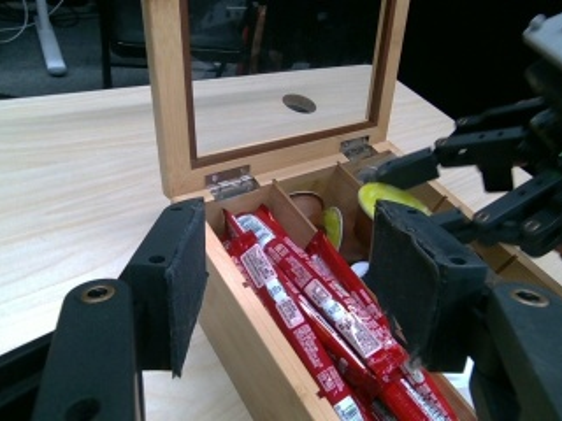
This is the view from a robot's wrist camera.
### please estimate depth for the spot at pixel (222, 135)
10.5 inches.

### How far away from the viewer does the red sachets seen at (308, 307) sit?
8.8 inches.

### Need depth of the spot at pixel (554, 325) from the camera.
2.5 inches.

